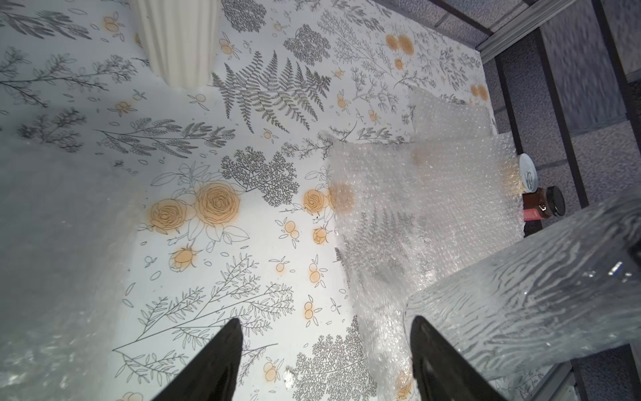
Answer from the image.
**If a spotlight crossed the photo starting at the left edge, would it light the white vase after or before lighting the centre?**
before

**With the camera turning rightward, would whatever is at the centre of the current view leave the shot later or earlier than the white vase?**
later

